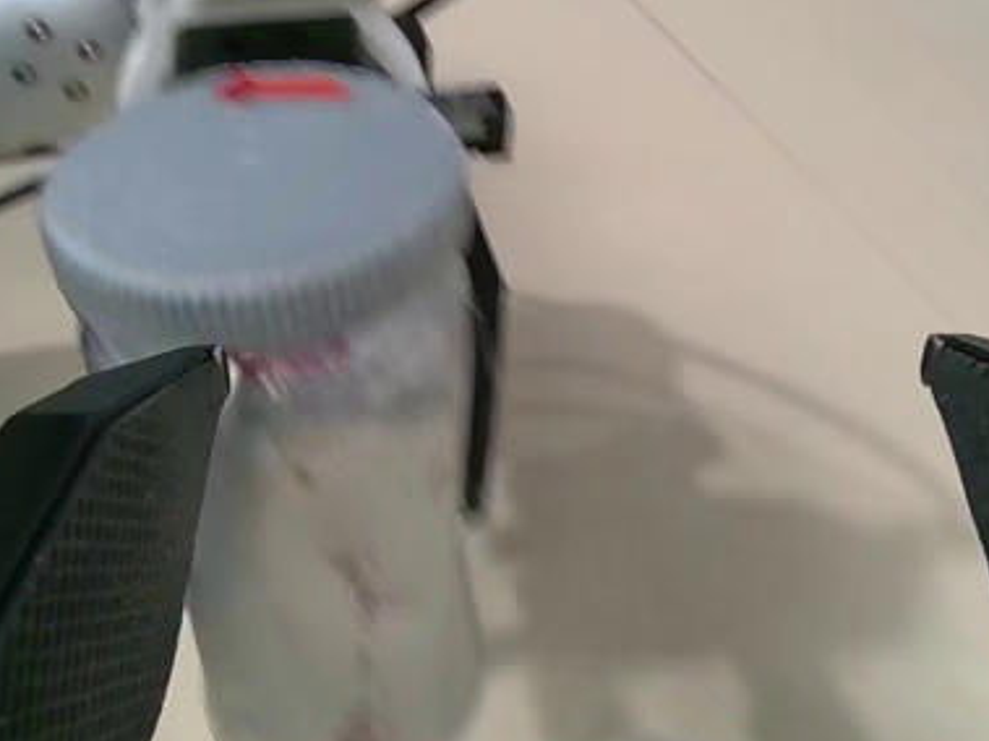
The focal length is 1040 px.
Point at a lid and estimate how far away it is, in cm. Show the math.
Location: (259, 210)
Endpoints: (43, 208), (468, 208)
Span in pixels = 468 - 43 = 425 px
Actual span: about 4.7 cm
Distance from the camera = focal length * actual span / span in pixels = 1040 * 4.7 / 425 = 11.5 cm
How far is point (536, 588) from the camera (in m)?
0.30
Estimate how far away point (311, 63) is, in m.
0.19
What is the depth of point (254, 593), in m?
0.12
